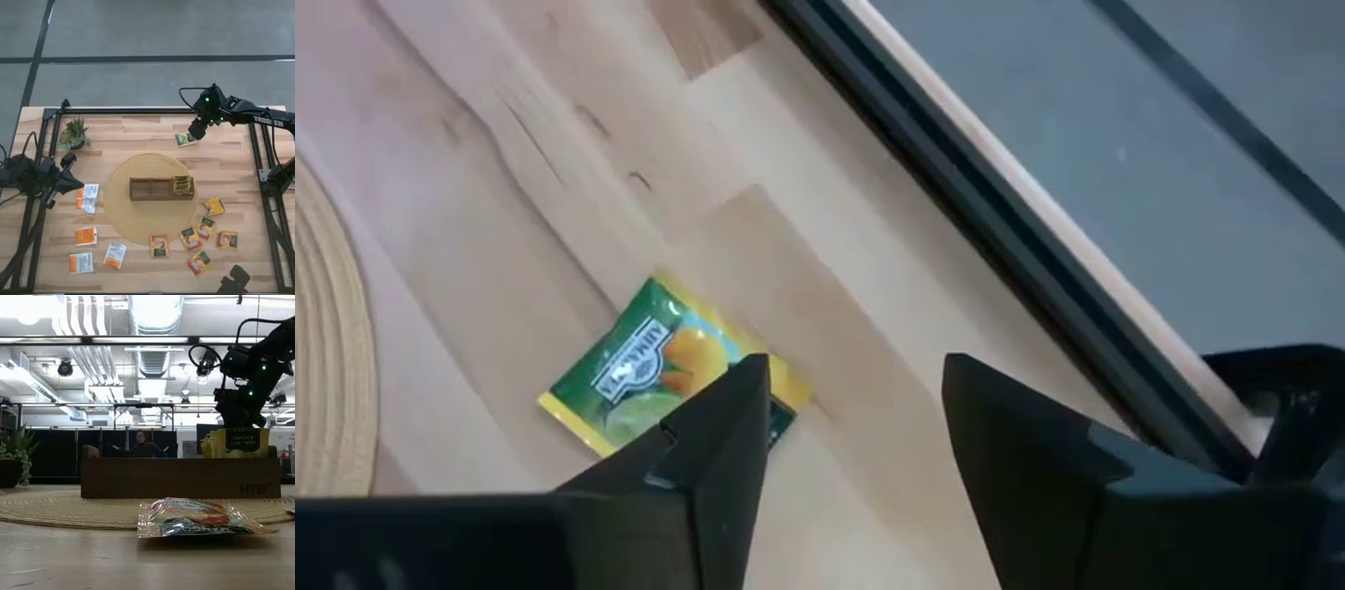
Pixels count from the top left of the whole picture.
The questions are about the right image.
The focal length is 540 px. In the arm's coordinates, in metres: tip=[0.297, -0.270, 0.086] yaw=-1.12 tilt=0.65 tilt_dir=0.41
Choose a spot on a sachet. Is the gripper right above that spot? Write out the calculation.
Sachet: at (670, 381)
Spot straight below the gripper: (839, 415)
Offset right in the image ≈ -0.062 m
Offset up in the image ≈ 0.011 m
Image right, in the arm's axes = (cos(yaw), sin(yaw)) = (cos(-1.12), sin(-1.12)) = (0.436, -0.900)
Image up, in the arm's axes = (-sin(yaw), cos(yaw)) = (0.900, 0.436)
Move = offset right × image right + offset up × image up = -0.062 × (0.436, -0.900) + 0.011 × (0.900, 0.436) = (-0.017, 0.061) m
Target = tip + move = (0.297, -0.270) + (-0.017, 0.061) = (0.280, -0.209) m
Distance to move = √((-0.017)² + 0.061²) = 0.063 m
Lined up (within 0.02 m)? 0.063 ≥ 0.02, so no
